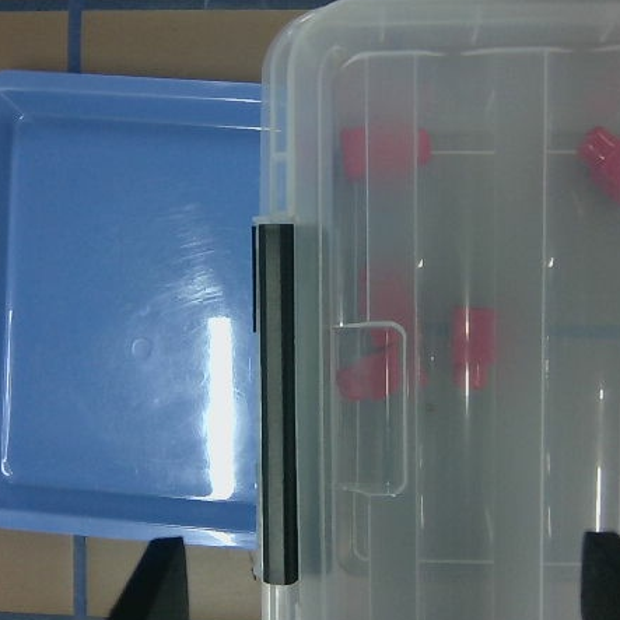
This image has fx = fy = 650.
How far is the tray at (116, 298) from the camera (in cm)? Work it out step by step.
Real size ≈ 33.3 cm
Edge pixels: (100, 536), (114, 77)
Size in pixels = √((114 - 100)² + (536 - 77)²) = 459 px
Depth = focal length · real size / size in pixels = 650 · 33.3 / 459 = 47.2 cm
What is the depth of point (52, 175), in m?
0.49
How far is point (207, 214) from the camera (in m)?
0.48
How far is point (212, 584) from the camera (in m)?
0.50
